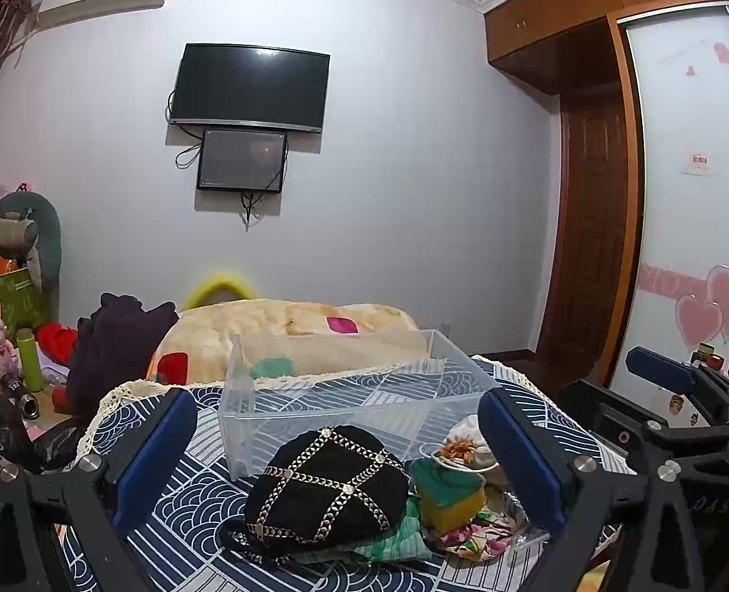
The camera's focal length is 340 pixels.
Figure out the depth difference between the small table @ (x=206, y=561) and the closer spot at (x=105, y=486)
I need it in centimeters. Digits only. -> 11.5
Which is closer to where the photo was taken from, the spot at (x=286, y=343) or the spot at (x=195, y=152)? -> spot at (x=286, y=343)
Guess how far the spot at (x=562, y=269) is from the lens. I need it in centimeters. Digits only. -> 219.6
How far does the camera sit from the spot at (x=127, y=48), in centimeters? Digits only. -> 105.8
